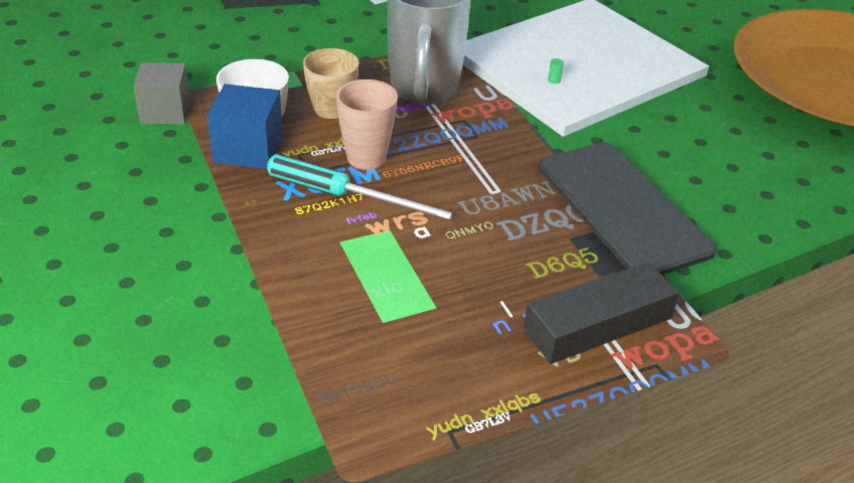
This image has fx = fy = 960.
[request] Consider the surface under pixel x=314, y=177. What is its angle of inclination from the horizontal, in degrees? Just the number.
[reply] 53
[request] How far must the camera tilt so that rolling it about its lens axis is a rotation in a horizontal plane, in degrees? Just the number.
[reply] 49
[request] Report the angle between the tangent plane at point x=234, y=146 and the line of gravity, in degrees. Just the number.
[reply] 0
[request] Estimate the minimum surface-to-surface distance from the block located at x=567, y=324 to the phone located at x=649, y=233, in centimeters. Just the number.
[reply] 0.8
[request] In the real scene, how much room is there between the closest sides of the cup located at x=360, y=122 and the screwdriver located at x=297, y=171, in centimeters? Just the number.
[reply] 2.3
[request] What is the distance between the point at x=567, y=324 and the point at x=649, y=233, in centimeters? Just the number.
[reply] 13.6
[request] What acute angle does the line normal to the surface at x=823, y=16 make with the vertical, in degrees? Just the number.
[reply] 31
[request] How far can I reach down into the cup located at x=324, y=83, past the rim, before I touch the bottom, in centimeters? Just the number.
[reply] 4.3
